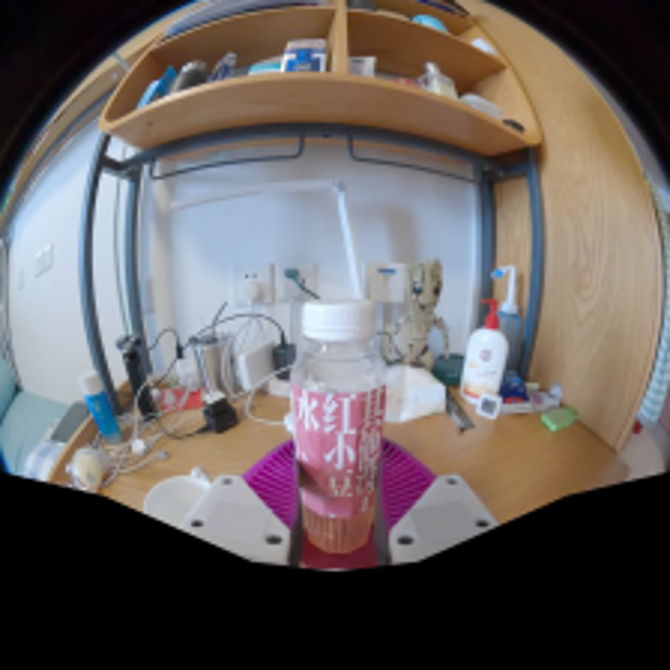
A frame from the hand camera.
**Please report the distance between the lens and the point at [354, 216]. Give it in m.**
Looks like 0.513 metres.

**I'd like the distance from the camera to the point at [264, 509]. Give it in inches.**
The point at [264, 509] sits about 3.0 inches away.

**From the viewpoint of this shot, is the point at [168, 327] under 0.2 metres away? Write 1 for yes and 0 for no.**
0

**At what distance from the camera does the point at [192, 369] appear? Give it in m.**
The depth is 0.472 metres.

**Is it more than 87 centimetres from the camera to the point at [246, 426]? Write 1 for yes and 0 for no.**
0

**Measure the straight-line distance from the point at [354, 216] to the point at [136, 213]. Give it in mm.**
Estimated: 489 millimetres.

